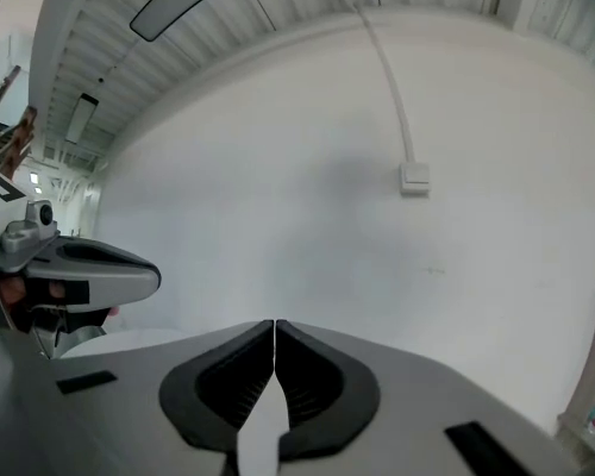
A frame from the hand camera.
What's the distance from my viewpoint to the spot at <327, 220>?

The spot at <327, 220> sits about 0.576 meters away.

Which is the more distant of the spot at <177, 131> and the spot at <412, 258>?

The spot at <177, 131>.

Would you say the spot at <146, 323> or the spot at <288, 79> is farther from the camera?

The spot at <146, 323>, it's more distant.

